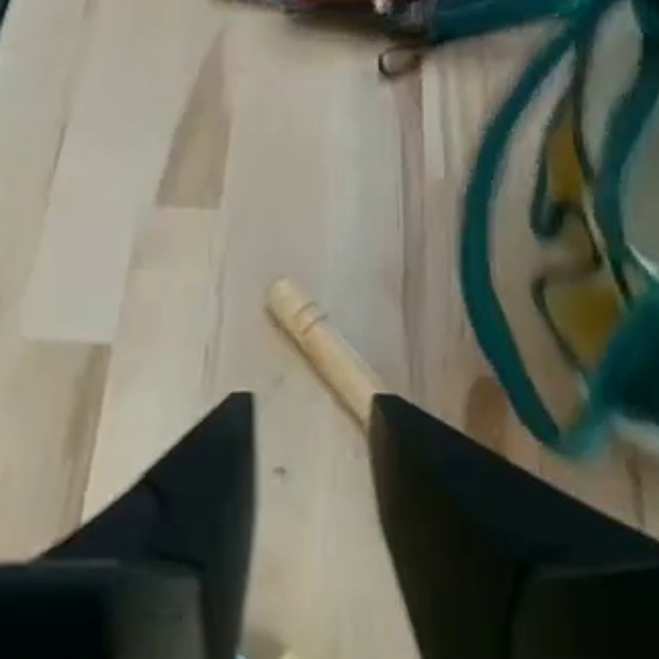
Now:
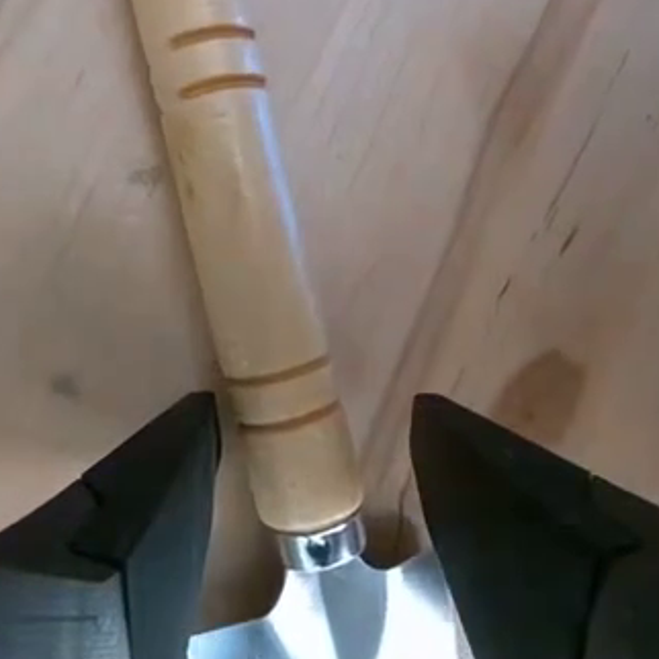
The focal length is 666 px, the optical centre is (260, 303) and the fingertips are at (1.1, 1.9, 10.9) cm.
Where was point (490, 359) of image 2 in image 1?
[449, 387]
